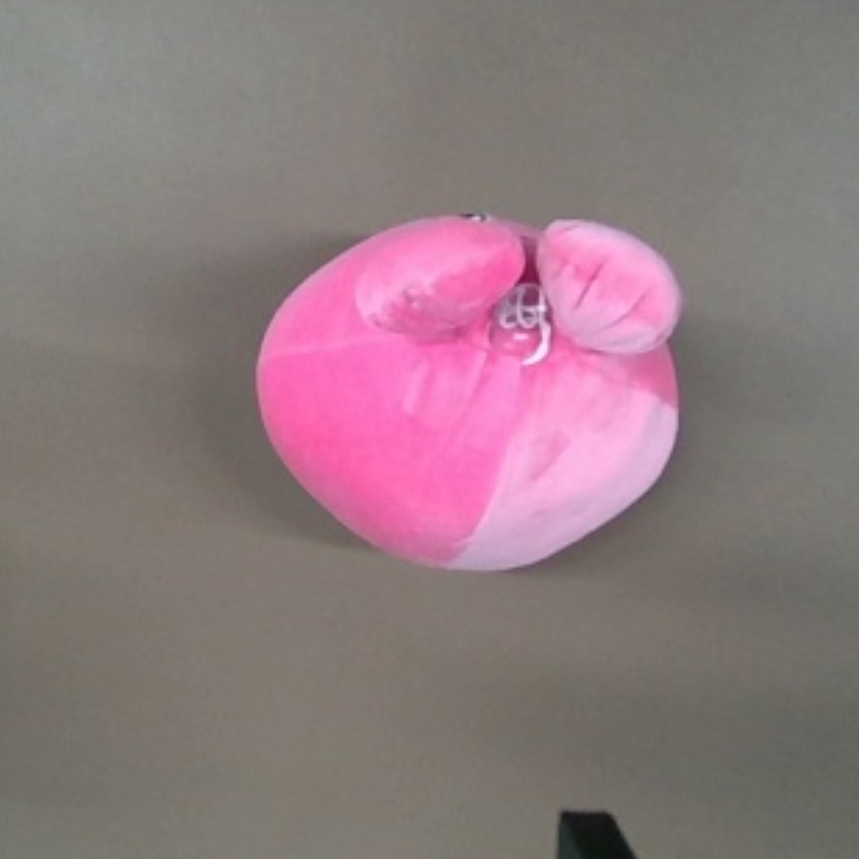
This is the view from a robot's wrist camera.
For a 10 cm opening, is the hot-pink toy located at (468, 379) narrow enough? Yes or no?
no
